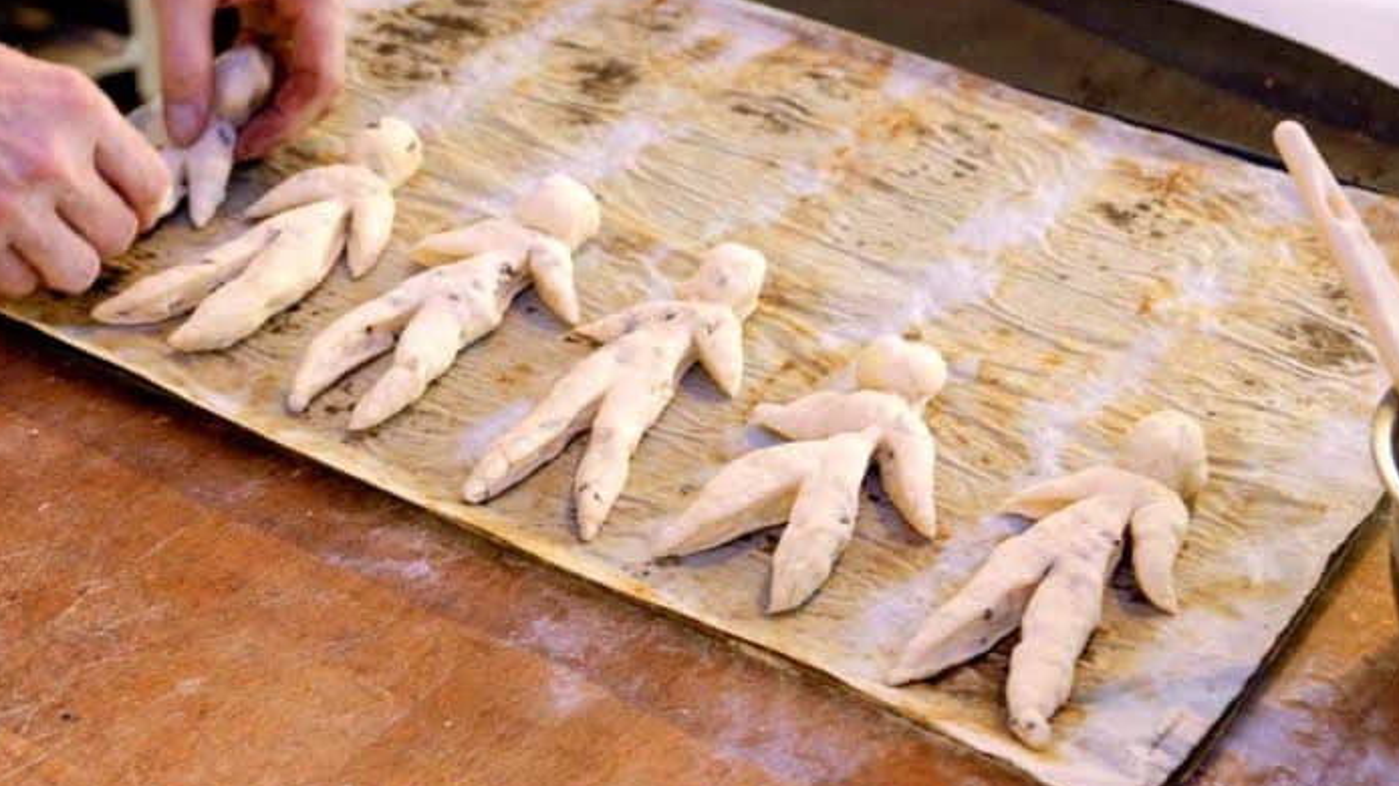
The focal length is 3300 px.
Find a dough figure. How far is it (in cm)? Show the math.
Location: (1067, 571)
Edge pixels: (902, 682), (1200, 430)
Apparent span = sqrt((1200 - 902)**2 + (682 - 430)**2) = 390 px
Actual span ~ 13.5 cm
Depth = focal length * actual span / apparent span = 3300 * 13.5 / 390 = 114.2 cm
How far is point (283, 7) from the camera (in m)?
1.421
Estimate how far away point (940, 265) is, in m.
1.329
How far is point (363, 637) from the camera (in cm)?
112.9
